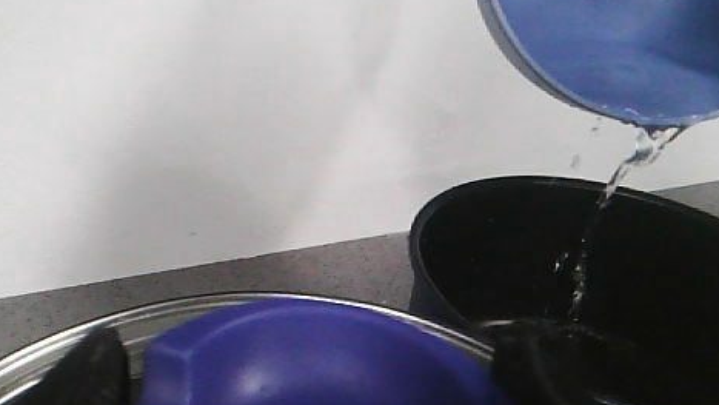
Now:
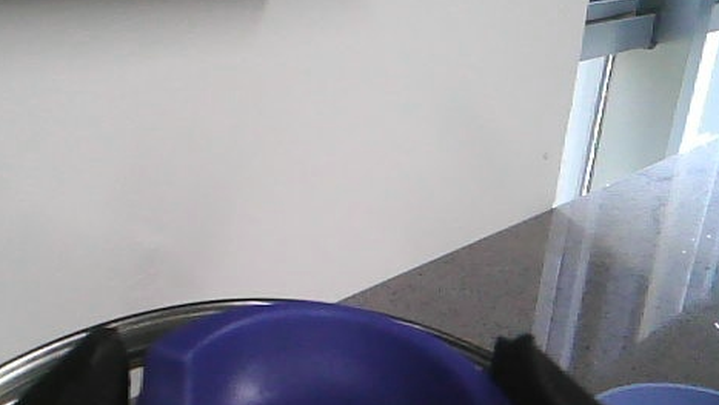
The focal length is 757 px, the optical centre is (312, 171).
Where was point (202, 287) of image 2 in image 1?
[477, 162]
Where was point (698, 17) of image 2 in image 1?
out of view
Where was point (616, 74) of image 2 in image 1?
out of view
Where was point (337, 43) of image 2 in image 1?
out of view
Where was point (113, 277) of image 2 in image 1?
[415, 136]
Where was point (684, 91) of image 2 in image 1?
out of view
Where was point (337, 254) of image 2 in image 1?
[592, 162]
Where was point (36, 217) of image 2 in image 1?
[375, 73]
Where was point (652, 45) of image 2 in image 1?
out of view
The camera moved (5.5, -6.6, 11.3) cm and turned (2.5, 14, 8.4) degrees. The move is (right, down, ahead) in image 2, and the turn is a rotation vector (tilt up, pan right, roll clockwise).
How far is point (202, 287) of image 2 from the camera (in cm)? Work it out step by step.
Same point in image 1: (477, 162)
Lens distortion: small
Corrected for the turn = (477, 162) rotated by (-2.5, -14, -8.4) degrees = (290, 185)
Shift in y = 185 − 287 = -102 px
Pixels from centre = 185 − 171 = 14 px
Depth = (focal length × move down − pixels from centre × move ahead) / shift = (757 × (-6.6) − 14 × 11.3) / (-102) = (-4996.2 − 158.2) / (-102) = -5154.4 / (-102) = 50.5 cm
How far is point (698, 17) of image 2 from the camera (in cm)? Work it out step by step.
Same point in image 1: out of view, so can't triangulate
Depth ≈ 150.4 cm
